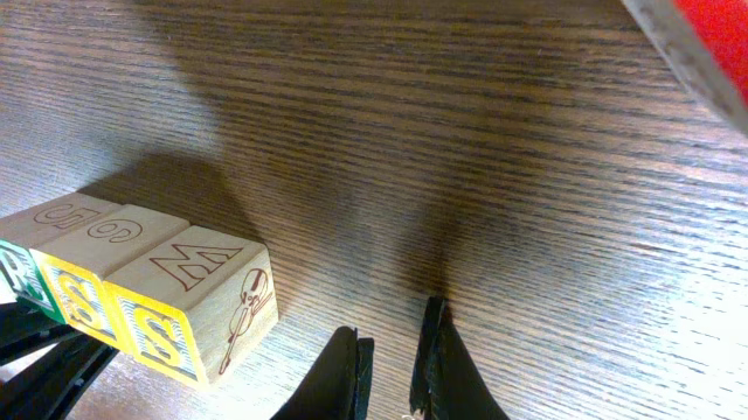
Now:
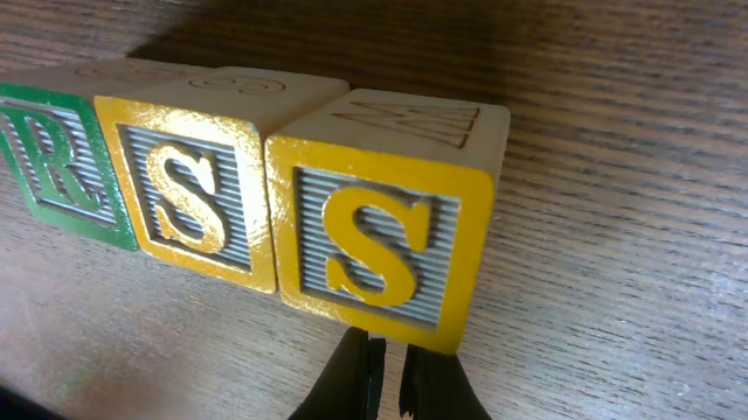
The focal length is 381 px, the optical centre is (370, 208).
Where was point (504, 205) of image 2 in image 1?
[284, 297]
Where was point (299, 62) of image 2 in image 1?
[164, 206]
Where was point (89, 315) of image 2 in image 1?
hidden
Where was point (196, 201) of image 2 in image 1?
[84, 304]
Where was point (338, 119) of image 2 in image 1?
[147, 265]
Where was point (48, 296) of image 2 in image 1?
hidden
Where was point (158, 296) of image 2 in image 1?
hidden
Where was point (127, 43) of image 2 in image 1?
[75, 183]
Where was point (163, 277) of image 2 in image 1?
hidden
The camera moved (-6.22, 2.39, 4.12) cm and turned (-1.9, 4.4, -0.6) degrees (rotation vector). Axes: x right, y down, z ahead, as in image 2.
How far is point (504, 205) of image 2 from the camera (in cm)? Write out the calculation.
In image 1: (284, 297)
Lens distortion: small
Corrected for the turn = (284, 297) rotated by (1.9, -4.4, 0.6) degrees = (253, 284)
Disparity in x = 253 - 504 = -251 px
Pixels from centre = 253 - 370 = -117 px
Depth = (focal length × move right - pixels from centre × move ahead) / disparity = (381 × (-6.22) - (-117) × 4.12) / (-251) = (-2369.82 - (-482.04)) / (-251) = -1887.78 / (-251) = 7.5 cm
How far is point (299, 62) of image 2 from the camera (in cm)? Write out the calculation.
In image 1: (164, 206)
Lens distortion: small
Corrected for the turn = (164, 206) rotated by (1.9, -4.4, 0.6) degrees = (124, 191)
Disparity in x = 124 - 299 = -175 px
Pixels from centre = 124 - 370 = -246 px
Depth = (focal length × move right - pixels from centre × move ahead) / disparity = (381 × (-6.22) - (-246) × 4.12) / (-175) = (-2369.82 - (-1013.52)) / (-175) = -1356.3 / (-175) = 7.8 cm
